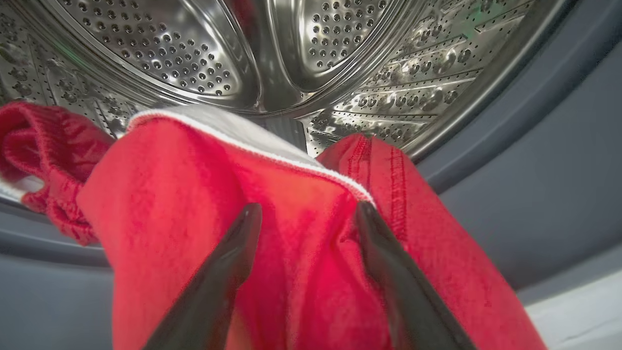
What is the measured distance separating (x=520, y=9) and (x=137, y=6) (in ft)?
1.306

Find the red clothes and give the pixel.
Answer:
[187, 204]

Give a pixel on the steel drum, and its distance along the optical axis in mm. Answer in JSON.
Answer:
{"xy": [187, 59], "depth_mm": 321}

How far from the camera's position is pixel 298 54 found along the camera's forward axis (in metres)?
0.333

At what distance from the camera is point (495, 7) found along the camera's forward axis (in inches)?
9.63

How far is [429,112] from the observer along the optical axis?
0.318 m

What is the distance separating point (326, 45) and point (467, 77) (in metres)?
0.176

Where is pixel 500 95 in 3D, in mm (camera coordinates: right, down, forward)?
(185, -78, 240)

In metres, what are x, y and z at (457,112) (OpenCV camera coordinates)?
(0.173, -0.073, 0.292)

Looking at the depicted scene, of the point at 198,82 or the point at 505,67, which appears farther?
the point at 198,82

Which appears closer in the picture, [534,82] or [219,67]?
[534,82]

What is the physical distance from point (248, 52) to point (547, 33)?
0.312m

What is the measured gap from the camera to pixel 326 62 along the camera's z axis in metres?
0.341

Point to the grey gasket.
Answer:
[513, 170]

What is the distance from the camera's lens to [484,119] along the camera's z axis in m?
0.245

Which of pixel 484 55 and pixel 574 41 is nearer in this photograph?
pixel 574 41

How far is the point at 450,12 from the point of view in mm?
277

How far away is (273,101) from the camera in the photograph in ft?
1.191

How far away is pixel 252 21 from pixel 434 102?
247 mm

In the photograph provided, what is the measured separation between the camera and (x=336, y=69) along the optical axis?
1.136ft
